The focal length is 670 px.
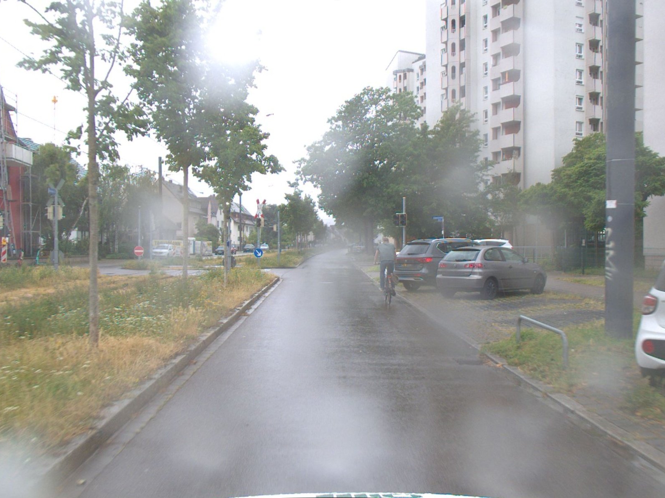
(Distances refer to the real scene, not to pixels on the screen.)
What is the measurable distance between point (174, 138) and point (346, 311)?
17.5ft

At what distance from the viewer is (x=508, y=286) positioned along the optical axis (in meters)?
19.1

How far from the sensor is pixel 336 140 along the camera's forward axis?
196 feet

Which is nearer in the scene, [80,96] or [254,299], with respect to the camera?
[80,96]

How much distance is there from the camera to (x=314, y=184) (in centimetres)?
5899

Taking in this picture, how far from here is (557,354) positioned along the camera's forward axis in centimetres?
889

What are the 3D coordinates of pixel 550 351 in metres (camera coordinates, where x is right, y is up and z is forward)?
(2.95, -1.33, 9.06)

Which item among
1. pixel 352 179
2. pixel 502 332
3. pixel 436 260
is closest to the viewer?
pixel 502 332

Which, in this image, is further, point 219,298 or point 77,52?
point 219,298

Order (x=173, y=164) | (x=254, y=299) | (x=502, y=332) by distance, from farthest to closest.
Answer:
(x=254, y=299), (x=173, y=164), (x=502, y=332)

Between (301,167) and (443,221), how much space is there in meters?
18.6

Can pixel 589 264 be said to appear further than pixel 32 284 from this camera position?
Yes

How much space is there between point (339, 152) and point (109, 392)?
56.6 meters

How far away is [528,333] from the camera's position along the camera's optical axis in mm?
10722

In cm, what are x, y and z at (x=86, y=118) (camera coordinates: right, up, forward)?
(-306, 155, 835)

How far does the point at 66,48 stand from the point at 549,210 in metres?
27.6

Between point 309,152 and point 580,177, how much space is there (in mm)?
40308

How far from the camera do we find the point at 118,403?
5.87 m

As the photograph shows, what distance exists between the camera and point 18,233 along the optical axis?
5030cm

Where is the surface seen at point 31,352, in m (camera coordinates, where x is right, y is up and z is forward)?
(-3.24, -1.06, 7.24)

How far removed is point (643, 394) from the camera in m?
6.36

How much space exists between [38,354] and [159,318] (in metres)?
3.21

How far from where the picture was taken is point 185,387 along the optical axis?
23.4 feet
